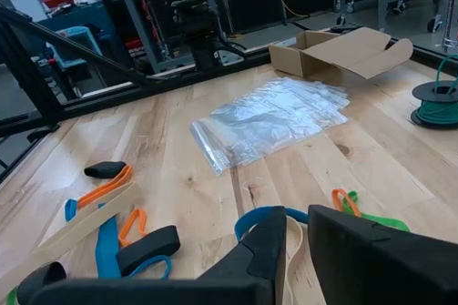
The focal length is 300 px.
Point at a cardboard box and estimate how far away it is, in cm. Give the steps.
Pixel: (352, 51)
Opposite edges: (270, 52), (412, 52)
Span in pixels = 412 − 270 = 142 px
Physical span ≈ 25.9 cm
Depth = focal length × physical span / span in pixels = 300 × 25.9 / 142 = 54.7 cm
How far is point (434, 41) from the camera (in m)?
2.624
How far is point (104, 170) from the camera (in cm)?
40.0
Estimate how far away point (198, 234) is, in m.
0.283
